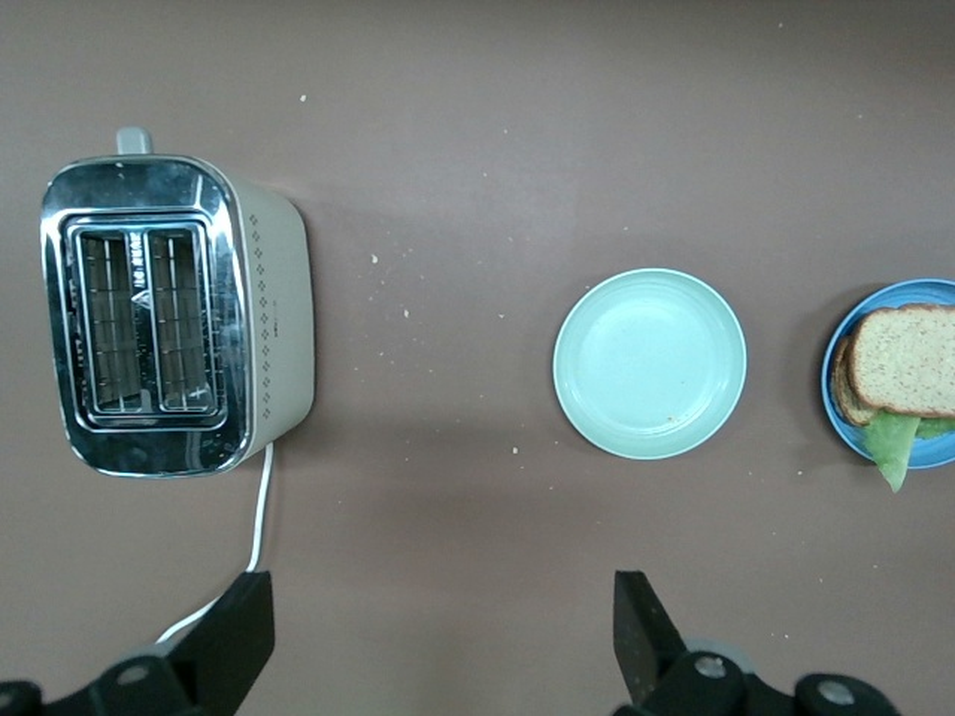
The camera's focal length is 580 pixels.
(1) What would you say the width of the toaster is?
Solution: 21.6 cm
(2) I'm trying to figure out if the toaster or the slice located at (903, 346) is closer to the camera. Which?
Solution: the toaster
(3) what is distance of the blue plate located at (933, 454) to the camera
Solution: 60.7 cm
